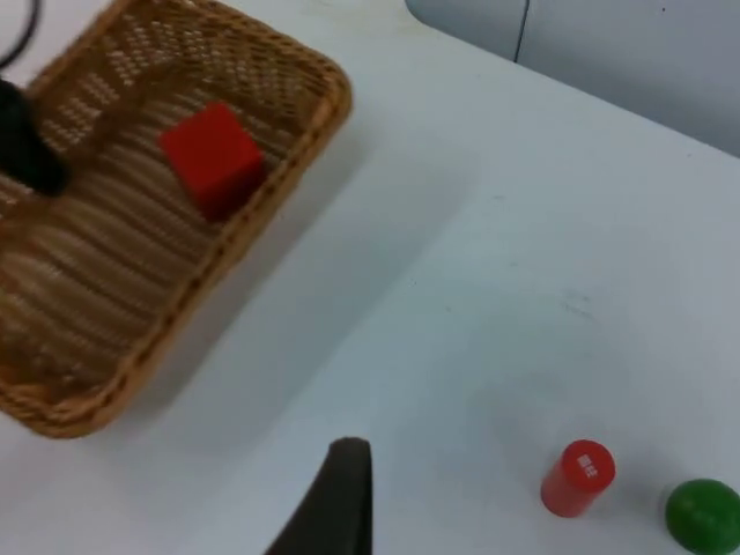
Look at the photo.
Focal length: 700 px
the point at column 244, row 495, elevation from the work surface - 0 centimeters
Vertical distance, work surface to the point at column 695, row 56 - 5 centimeters
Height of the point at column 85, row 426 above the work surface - 7 centimeters
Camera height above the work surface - 44 centimeters
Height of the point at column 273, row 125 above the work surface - 2 centimeters
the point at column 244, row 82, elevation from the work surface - 4 centimeters
